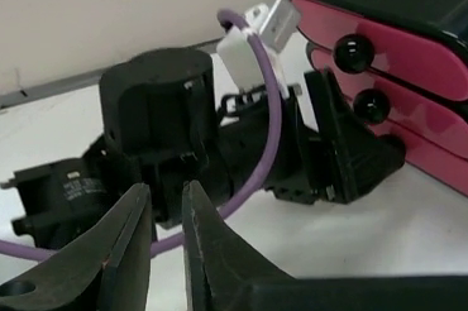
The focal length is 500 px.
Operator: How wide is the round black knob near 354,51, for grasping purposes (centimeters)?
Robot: ~2.8 centimeters
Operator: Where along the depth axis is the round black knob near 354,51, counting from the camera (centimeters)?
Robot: ~36.4 centimeters
